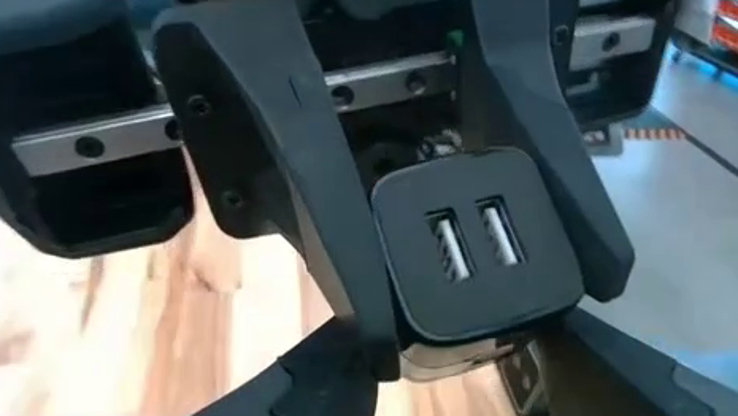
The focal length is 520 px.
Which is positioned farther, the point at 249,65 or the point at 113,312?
the point at 113,312

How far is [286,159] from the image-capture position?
8.5cm

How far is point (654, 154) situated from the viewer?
230.5 centimetres

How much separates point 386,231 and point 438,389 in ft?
0.963

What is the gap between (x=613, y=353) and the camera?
0.074m

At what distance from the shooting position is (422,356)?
0.265ft

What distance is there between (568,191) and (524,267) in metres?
0.015

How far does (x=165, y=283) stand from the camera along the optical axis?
41.0cm

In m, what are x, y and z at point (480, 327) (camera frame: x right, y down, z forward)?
(0.017, 0.019, 0.078)

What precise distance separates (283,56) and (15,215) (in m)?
0.079

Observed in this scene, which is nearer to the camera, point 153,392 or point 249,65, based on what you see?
point 249,65

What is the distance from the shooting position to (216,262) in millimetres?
434

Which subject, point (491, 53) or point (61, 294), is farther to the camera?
point (61, 294)

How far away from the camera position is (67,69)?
11.6 cm

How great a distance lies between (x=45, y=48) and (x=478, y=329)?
0.103m

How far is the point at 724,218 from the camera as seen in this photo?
188.1cm

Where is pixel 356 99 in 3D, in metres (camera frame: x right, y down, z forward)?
(-0.003, -0.026, 0.126)
